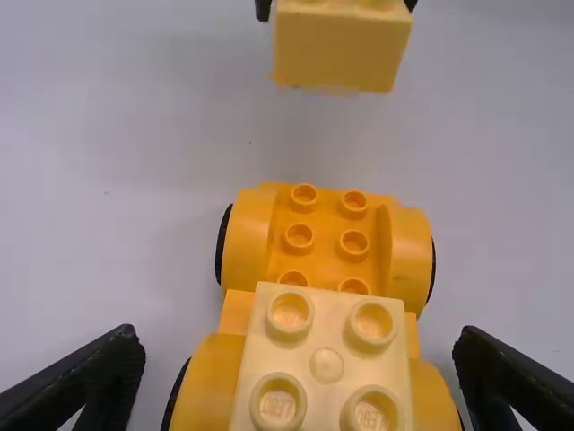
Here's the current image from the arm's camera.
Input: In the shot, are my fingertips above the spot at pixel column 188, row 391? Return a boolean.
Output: true
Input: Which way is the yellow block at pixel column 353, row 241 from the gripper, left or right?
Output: right
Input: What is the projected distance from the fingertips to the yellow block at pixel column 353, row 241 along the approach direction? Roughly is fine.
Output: about 2 centimetres
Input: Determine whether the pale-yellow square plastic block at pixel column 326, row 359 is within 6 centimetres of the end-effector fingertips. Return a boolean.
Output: true
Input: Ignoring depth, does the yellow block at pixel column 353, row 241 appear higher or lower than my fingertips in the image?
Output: higher
